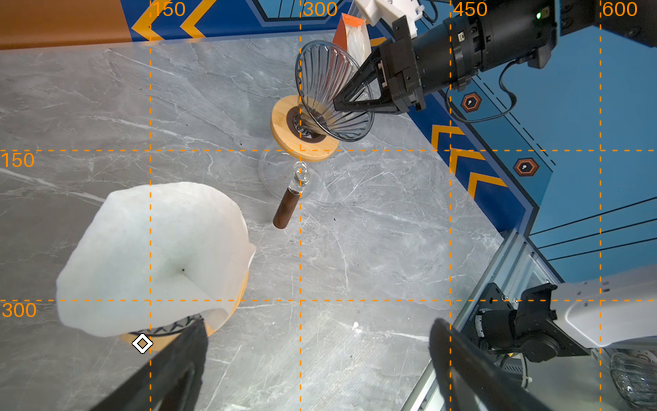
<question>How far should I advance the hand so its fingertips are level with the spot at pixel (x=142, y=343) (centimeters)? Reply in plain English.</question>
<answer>5.9 centimetres ahead.</answer>
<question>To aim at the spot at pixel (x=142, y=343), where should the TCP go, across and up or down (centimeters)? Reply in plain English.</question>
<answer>14.2 centimetres left and 9.3 centimetres down, then it's aligned.</answer>
